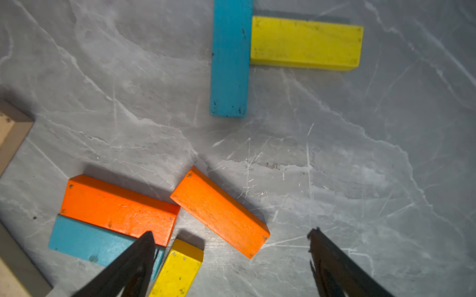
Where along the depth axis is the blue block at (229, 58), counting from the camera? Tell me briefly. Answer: The camera is separated from the blue block at (229, 58) by 12.9 centimetres.
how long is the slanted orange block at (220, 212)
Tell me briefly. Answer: In real life, the slanted orange block at (220, 212) is about 8.9 centimetres long.
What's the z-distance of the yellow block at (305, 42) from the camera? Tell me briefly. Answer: In this image, the depth of the yellow block at (305, 42) is roughly 13.2 centimetres.
